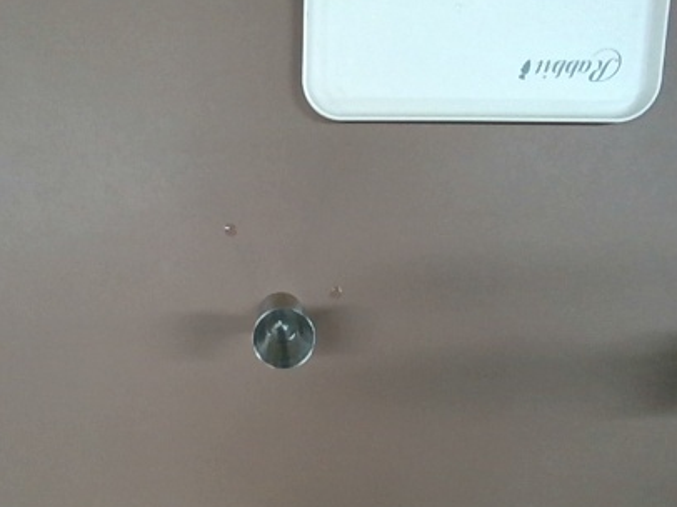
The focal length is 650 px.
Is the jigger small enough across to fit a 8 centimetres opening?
Yes

